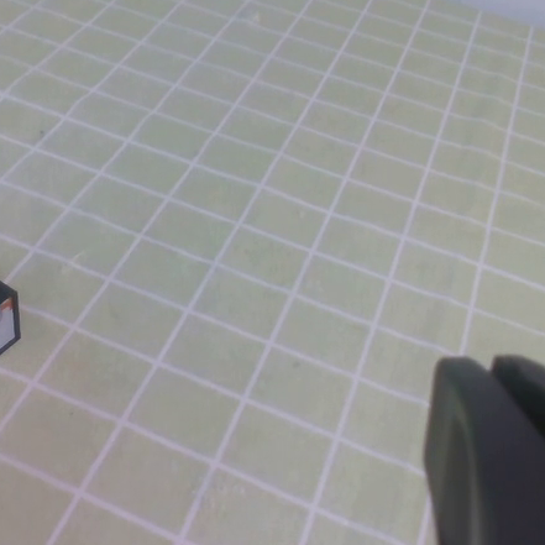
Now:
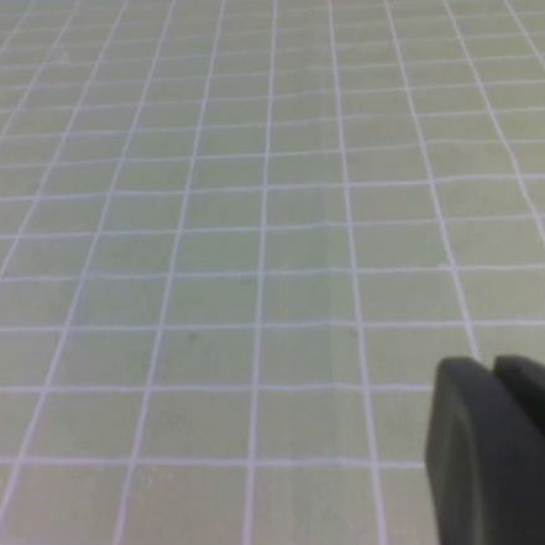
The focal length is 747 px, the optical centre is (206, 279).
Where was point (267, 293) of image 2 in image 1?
[374, 349]
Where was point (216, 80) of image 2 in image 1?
[391, 100]
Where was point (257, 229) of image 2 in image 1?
[384, 278]
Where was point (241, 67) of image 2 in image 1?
[419, 94]
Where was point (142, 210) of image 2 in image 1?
[285, 216]
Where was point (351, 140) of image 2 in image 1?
[499, 219]
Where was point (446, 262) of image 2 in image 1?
out of view
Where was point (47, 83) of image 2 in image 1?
[232, 41]
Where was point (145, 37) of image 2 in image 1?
[336, 23]
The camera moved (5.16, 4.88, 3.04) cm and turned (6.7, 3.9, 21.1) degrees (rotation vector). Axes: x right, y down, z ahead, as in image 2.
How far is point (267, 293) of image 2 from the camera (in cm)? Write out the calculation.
In image 1: (374, 349)
Lens distortion: small
Corrected for the turn = (374, 349) rotated by (-6.7, -3.9, -21.1) degrees = (354, 378)
Disparity in x = 354 - 267 = 87 px
Pixels from centre = 354 - 206 = 148 px
Depth = (focal length * move right - pixels from centre * move ahead) / disparity = (747 * 5.16 - 148 * 3.04) / 87 = (3854.52 - 449.92) / 87 = 3404.6 / 87 = 39.1 cm
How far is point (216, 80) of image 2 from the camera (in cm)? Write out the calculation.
In image 1: (391, 100)
Lens distortion: small
Corrected for the turn = (391, 100) rotated by (-6.7, -3.9, -21.1) degrees = (277, 147)
Disparity in y = 147 - 80 = 67 px
Pixels from centre = 147 - 279 = -132 px
Depth = (focal length * move down - pixels from centre * move ahead) / disparity = (747 * 4.88 - (-132) * 3.04) / 67 = (3645.36 - (-401.28)) / 67 = 4046.64 / 67 = 60.4 cm
